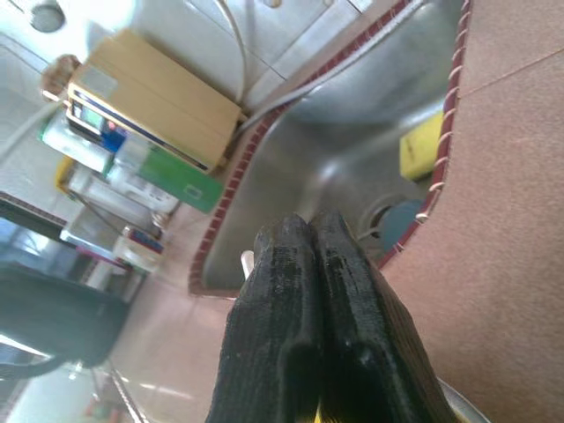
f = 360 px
The 3D distance between the spot at <544, 82> and the spot at <145, 176> comes to 20.8 inches.
Of the spot at <251, 88> and the spot at <433, 26>, the lower depth value goes to the spot at <433, 26>.
The z-distance from the camera to the spot at <555, 50> is 7.1 inches.
The z-distance from the camera to the spot at <435, 247> is 7.1 inches.
As far as I can tell, the spot at <411, 271> is 7.3 inches from the camera.
Relative to the camera, the spot at <145, 176> sits at a depth of 22.4 inches.
